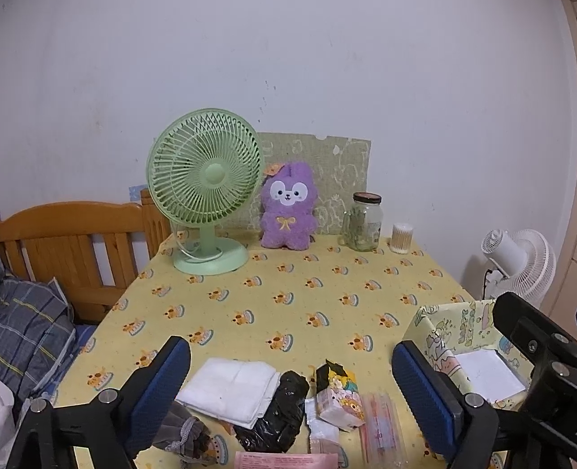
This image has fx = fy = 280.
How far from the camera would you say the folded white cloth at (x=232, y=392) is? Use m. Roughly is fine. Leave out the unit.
0.22

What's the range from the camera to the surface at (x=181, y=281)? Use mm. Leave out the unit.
512

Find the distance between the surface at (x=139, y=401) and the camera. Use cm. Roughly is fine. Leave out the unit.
6

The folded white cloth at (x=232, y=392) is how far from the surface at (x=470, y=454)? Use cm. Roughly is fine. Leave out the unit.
23

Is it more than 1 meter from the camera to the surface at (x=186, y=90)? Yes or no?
no

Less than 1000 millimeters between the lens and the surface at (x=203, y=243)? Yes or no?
yes

